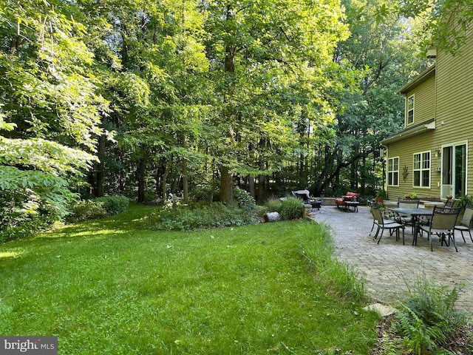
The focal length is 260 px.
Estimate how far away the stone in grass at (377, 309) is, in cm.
289.6
